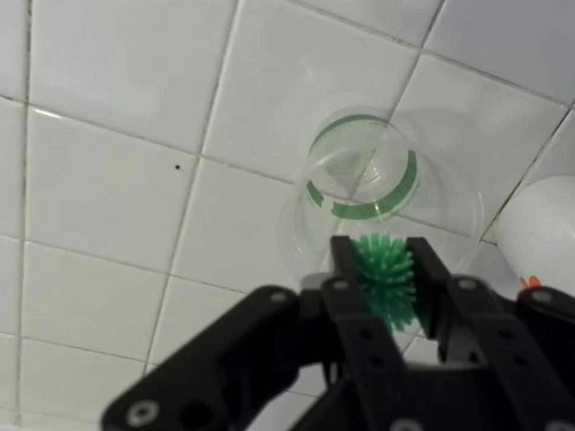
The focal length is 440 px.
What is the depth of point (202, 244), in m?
0.342
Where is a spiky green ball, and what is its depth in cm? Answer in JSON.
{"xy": [384, 256], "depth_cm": 16.0}
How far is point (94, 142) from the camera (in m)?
0.296
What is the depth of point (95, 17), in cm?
25.5
